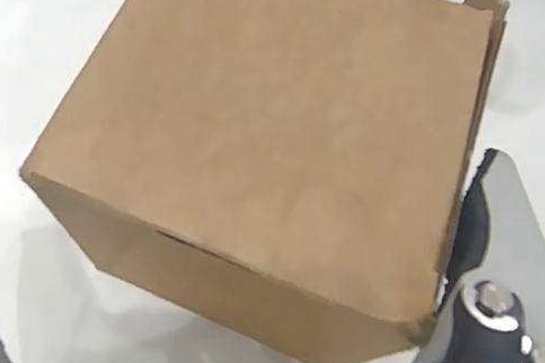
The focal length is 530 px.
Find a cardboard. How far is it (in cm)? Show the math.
Position in the image: (260, 142)
Edge pixels: (87, 60), (463, 175)
Apparent span = √((463 - 87)² + (175 - 60)²) = 393 px
Actual span ≈ 8.2 cm
Depth = focal length · actual span / apparent span = 530 · 8.2 / 393 = 11.1 cm
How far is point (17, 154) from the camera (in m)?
0.191
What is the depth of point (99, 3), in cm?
22.4
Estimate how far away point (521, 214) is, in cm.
10.0
